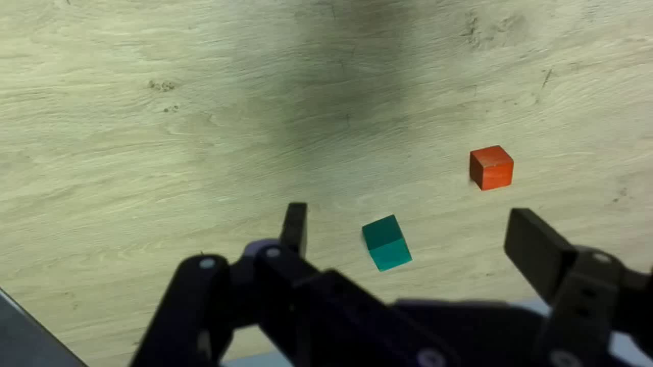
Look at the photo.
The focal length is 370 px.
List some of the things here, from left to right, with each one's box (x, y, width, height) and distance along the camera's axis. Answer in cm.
teal cube: [362, 215, 50, 57], 50.7 cm
red cube: [470, 145, 44, 46], 45.5 cm

